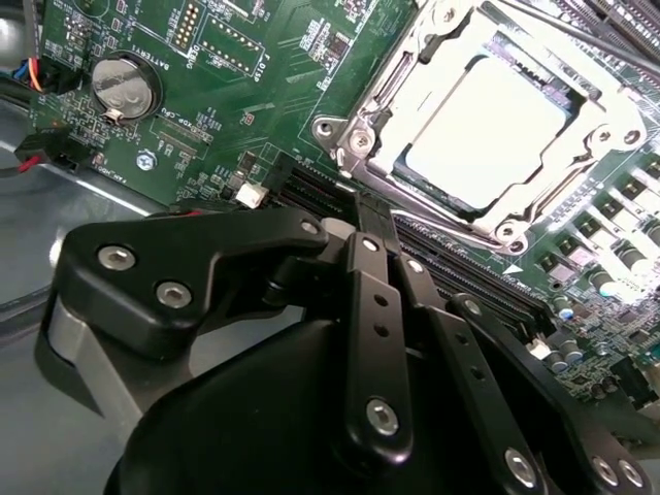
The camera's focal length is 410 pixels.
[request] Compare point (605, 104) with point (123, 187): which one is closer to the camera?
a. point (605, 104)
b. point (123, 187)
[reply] a.
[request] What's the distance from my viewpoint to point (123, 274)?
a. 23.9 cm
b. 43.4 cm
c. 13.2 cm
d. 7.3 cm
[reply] d.
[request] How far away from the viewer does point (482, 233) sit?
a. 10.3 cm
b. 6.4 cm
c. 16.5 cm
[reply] c.
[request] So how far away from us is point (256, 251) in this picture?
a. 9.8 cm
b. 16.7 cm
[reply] a.
